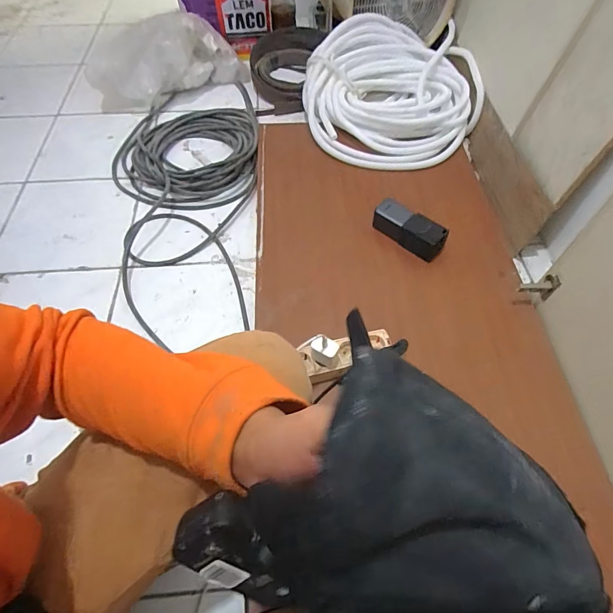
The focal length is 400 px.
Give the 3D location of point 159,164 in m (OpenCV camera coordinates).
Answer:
(-0.386, -0.376, 1.050)

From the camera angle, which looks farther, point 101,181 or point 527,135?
point 101,181

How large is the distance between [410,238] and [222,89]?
942 millimetres

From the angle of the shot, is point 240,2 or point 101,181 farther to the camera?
point 240,2

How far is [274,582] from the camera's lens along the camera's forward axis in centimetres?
27.0

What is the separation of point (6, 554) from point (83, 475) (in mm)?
74

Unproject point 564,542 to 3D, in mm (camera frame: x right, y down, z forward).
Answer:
(105, 96, 159)

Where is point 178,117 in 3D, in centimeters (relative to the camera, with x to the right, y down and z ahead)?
(-38.5, -57.2, 120.3)

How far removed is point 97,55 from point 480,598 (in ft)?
5.437

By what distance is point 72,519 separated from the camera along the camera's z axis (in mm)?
355

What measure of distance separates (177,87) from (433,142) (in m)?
0.834

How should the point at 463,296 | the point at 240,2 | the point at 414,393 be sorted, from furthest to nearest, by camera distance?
1. the point at 240,2
2. the point at 463,296
3. the point at 414,393

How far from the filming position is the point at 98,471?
351 millimetres

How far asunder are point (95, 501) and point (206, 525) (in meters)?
0.176

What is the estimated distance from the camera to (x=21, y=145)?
1138 mm

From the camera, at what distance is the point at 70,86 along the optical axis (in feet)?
4.255

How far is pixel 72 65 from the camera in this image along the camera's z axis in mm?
1361

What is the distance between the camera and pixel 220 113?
3.907 ft

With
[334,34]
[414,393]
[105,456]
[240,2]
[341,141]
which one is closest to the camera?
[414,393]

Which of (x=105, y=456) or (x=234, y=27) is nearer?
(x=105, y=456)

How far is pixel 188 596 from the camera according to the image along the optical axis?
0.573 meters

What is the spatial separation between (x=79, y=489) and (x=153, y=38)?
1333mm

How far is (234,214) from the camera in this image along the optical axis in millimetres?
997
